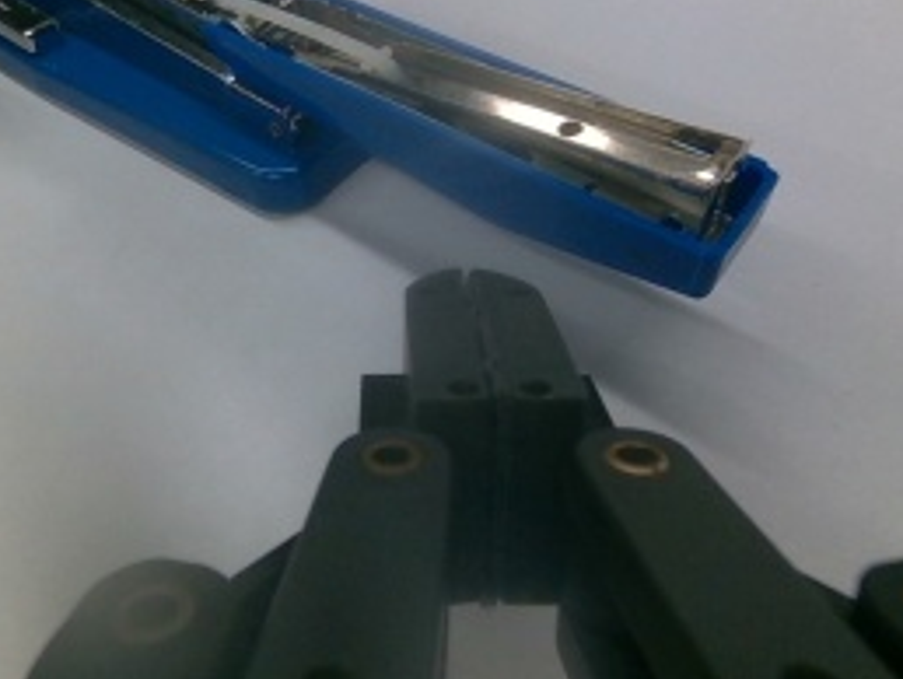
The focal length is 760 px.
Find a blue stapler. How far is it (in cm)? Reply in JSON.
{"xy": [271, 85], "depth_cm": 15.9}
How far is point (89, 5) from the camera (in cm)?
18.7
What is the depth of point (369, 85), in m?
0.146
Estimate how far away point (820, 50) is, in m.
0.196
